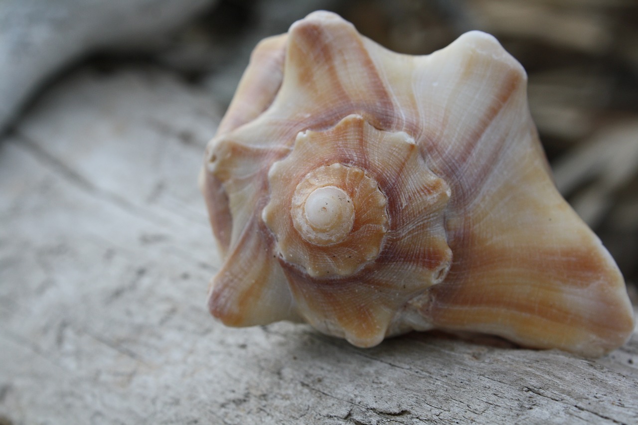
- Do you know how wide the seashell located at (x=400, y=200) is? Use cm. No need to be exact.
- Around 9 cm
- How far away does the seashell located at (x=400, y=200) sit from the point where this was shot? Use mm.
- Around 142 mm
